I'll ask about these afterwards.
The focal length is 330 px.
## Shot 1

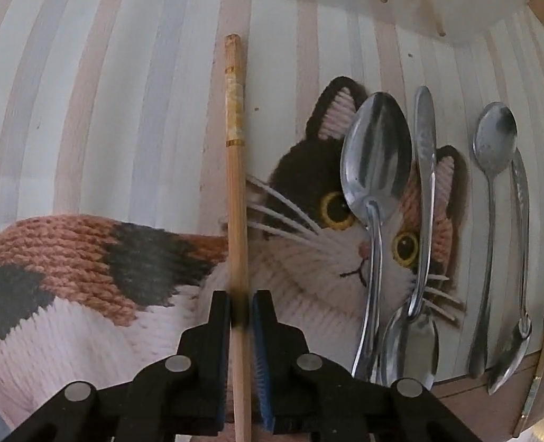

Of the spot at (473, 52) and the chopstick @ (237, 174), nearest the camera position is the chopstick @ (237, 174).
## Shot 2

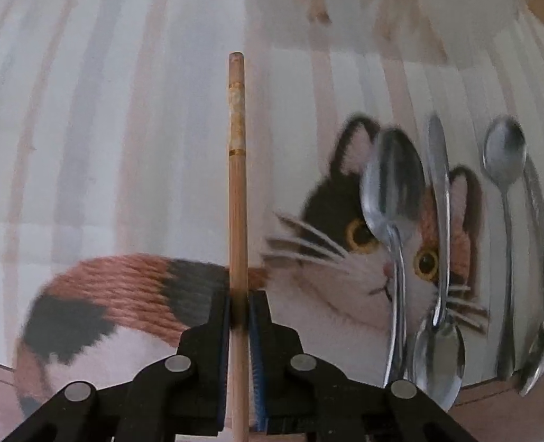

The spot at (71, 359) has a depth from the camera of 13 centimeters.
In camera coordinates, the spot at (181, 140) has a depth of 16 centimeters.
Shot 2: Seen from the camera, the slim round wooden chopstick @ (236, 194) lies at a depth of 13 centimeters.
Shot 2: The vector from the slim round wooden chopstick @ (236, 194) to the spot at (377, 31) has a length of 14 centimeters.
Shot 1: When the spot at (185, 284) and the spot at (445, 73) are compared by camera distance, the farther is the spot at (445, 73).
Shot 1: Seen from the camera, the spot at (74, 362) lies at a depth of 11 centimeters.
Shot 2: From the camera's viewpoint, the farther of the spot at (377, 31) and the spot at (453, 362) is the spot at (377, 31).
